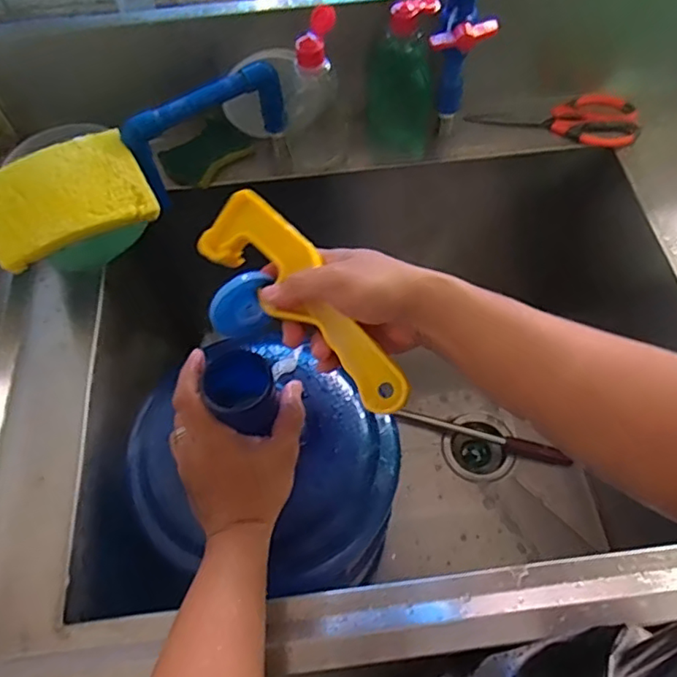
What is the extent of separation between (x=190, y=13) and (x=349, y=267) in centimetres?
39.2

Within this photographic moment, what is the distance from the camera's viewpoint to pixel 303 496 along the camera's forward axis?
51.8cm

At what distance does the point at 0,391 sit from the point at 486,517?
652 millimetres

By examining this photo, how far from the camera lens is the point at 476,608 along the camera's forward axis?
1.431ft

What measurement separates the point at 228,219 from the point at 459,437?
60.9cm

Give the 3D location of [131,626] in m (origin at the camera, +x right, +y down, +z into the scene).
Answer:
(-0.160, 0.222, 0.448)

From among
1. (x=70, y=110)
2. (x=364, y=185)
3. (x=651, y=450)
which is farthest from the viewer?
(x=364, y=185)

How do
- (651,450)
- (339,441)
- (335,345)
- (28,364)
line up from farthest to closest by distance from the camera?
1. (28,364)
2. (339,441)
3. (335,345)
4. (651,450)

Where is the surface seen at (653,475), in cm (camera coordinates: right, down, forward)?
(17.2, 7.5, 31.3)

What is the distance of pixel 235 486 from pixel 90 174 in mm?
332

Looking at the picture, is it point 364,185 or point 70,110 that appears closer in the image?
point 70,110

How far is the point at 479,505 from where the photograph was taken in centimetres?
86.0

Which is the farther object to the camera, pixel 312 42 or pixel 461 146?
pixel 461 146

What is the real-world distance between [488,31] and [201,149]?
1.156 ft

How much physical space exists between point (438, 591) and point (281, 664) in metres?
0.15

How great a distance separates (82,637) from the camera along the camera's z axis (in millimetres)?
440

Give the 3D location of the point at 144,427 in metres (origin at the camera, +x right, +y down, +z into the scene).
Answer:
(-0.182, 0.084, 0.545)

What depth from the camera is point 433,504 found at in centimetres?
87.1

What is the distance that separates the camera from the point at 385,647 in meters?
0.42

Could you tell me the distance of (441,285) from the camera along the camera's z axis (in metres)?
0.38

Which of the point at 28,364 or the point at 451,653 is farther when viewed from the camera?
the point at 28,364

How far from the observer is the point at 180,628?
14.03 inches

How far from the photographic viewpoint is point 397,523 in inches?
34.02
